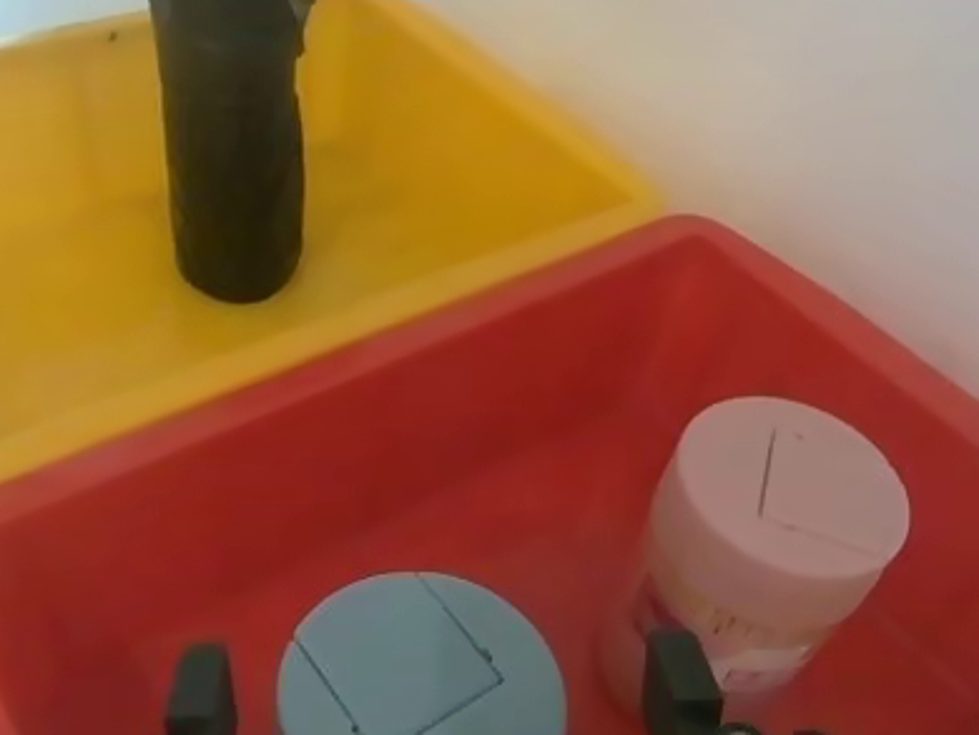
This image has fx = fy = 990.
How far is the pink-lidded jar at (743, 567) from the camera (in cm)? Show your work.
Real size ≈ 4.3 cm
Edge pixels: (649, 524), (848, 615)
Apparent size = √((848 - 649)² + (615 - 524)²) = 219 px
Distance from the camera = focal length × real size / apparent size = 990 × 4.3 / 219 = 19.4 cm
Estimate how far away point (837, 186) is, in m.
0.323
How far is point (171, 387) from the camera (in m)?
0.223
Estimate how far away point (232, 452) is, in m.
0.224
